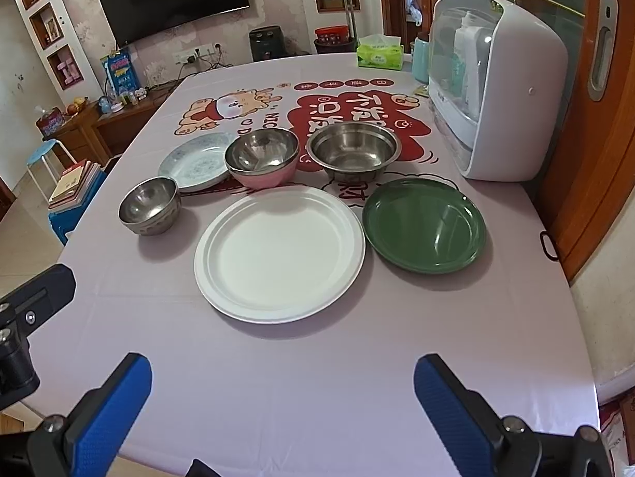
hey which is further back, the round white plate at (282, 254) or the small steel bowl at (147, 197)
A. the round white plate
B. the small steel bowl
Answer: B. the small steel bowl
Determine the physical width of the round white plate at (282, 254).
A. 22.7 cm
B. 11.3 cm
C. 16.0 cm
Answer: A. 22.7 cm
